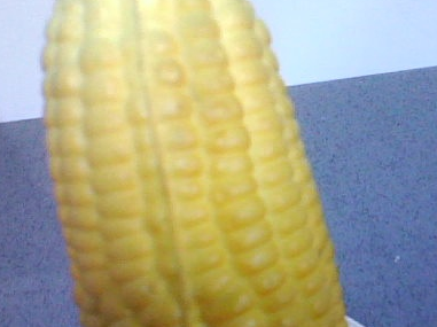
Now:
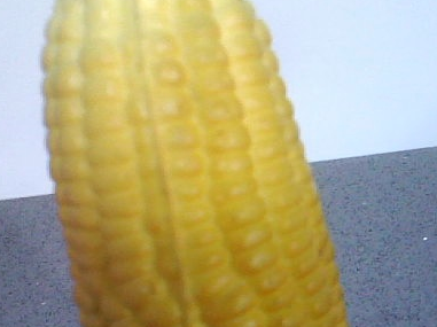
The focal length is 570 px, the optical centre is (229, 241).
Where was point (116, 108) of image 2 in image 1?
moved
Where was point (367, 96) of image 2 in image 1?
[324, 24]
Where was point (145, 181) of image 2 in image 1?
moved
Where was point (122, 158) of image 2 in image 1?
moved
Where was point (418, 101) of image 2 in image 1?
[369, 29]
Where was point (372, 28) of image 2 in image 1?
out of view
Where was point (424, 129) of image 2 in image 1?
[377, 56]
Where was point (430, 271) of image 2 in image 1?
[376, 169]
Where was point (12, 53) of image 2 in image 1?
out of view
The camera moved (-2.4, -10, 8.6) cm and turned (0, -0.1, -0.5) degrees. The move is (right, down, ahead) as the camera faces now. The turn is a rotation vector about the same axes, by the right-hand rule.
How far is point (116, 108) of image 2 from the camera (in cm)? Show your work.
Same point in image 1: it moved, so can't triangulate
Estimated depth ≈ 8.4 cm
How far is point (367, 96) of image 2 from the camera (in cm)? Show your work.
Same point in image 1: (324, 24)
Lens distortion: small
Corrected for the turn = (324, 24) rotated by (0, 0.1, 0.5) degrees = (327, 25)
Disparity in y = 25 − 96 = -71 px
Pixels from centre = 25 − 241 = -216 px
Depth = (focal length × move down − pixels from centre × move ahead) / disparity = (570 × (-10) − (-216) × 8.6) / (-71) = (-5700 − (-1857.6)) / (-71) = -3842.4 / (-71) = 54.1 cm
